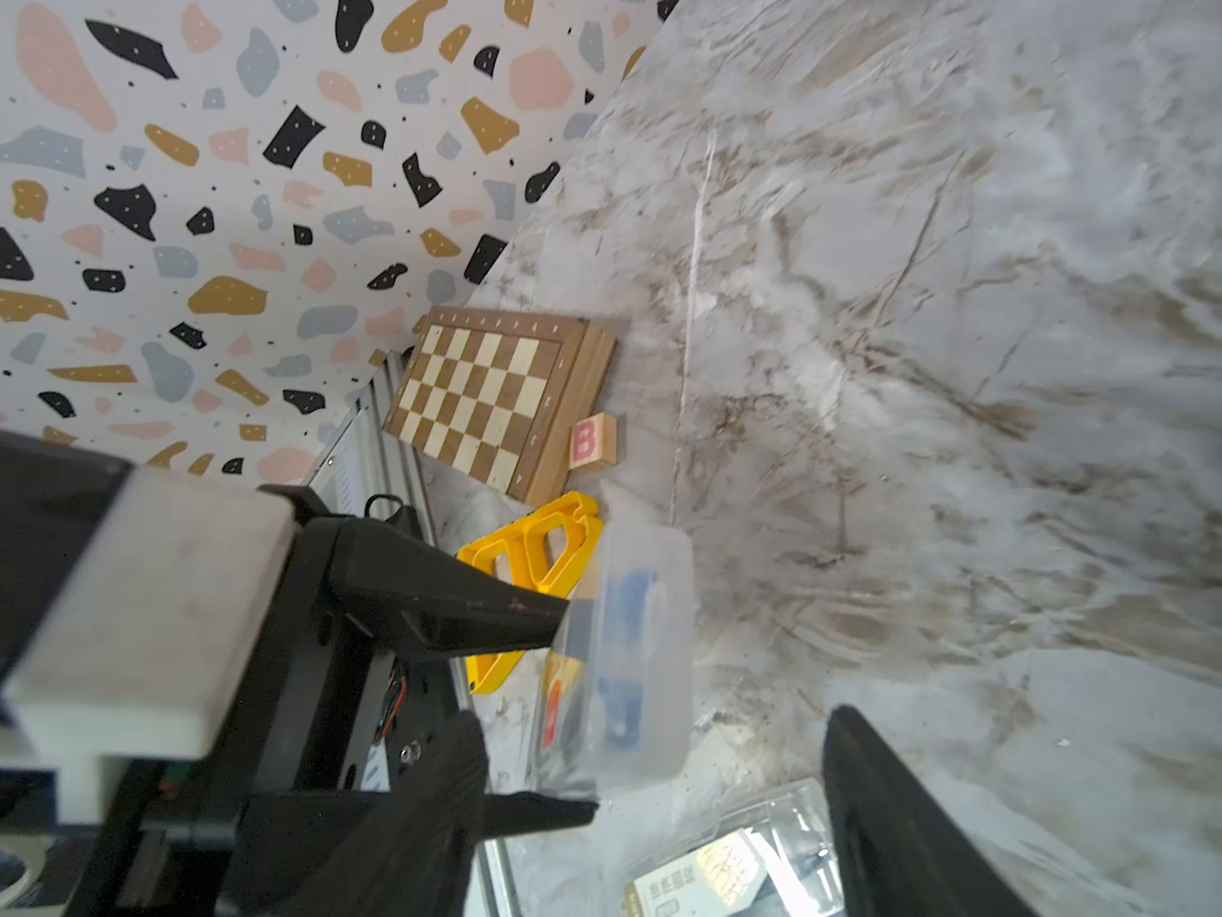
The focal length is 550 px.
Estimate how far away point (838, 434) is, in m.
0.262
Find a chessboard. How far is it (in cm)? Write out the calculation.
Location: (506, 373)
Edges: (468, 474), (524, 313)
Size in pixels = sqrt((524 - 468)^2 + (474 - 313)^2) = 170 px
Physical size ≈ 11.9 cm
Depth = focal length * physical size / size in pixels = 550 * 11.9 / 170 = 38.5 cm
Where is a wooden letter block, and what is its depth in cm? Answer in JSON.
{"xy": [593, 440], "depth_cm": 34.6}
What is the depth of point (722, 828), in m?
0.239
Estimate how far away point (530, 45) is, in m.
0.508
